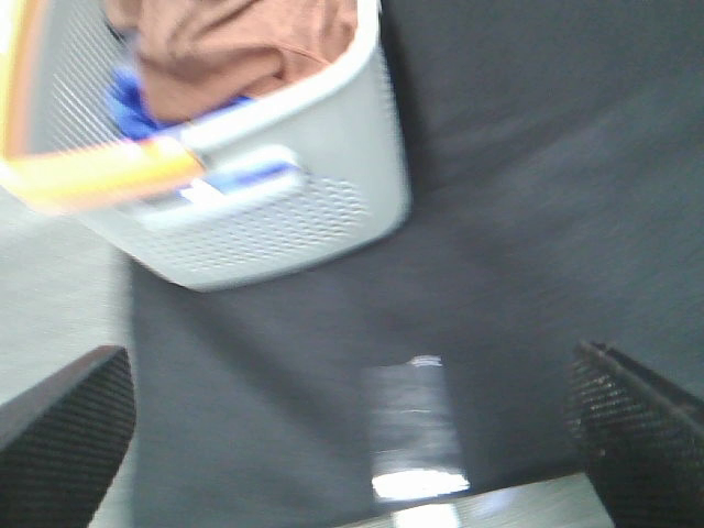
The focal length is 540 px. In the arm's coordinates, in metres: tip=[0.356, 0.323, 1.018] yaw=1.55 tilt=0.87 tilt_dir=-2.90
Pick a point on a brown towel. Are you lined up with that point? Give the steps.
Brown towel: pixel (237, 44)
Where the gripper would land if lowered vertically: (466, 472)
Error right in the picture ≈ -0.142 m
Error up in the picture ≈ 0.311 m
Picture right, in the arm's axes = (cos(yaw), sin(yaw)) = (cos(1.55), sin(1.55)) = (0.021, 1.000)
Picture up, in the arm's axes = (-sin(yaw), cos(yaw)) = (-1.000, 0.021)
Move = error right × picture right + error up × picture up = -0.142 × (0.021, 1.000) + 0.311 × (-1.000, 0.021) = (-0.314, -0.135) m
Target = tip + move = (0.356, 0.323) + (-0.314, -0.135) = (0.042, 0.188) m
Distance to move = √((-0.314)² + (-0.135)²) = 0.342 m
Lined up (within 0.02 m)? 0.342 ≥ 0.02, so no
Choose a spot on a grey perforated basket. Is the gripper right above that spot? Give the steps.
Grey perforated basket: pixel (298, 210)
Where the gripper would land if lowered vertically: (466, 472)
Error right in the picture ≈ -0.091 m
Error up in the picture ≈ 0.163 m
Picture right, in the arm's axes = (cos(yaw), sin(yaw)) = (cos(1.55), sin(1.55)) = (0.021, 1.000)
Picture up, in the arm's axes = (-sin(yaw), cos(yaw)) = (-1.000, 0.021)
Move = error right × picture right + error up × picture up = -0.091 × (0.021, 1.000) + 0.163 × (-1.000, 0.021) = (-0.165, -0.088) m
Target = tip + move = (0.356, 0.323) + (-0.165, -0.088) = (0.191, 0.235) m
Distance to move = √((-0.165)² + (-0.088)²) = 0.187 m
Lined up (within 0.02 m)? 0.187 ≥ 0.02, so no
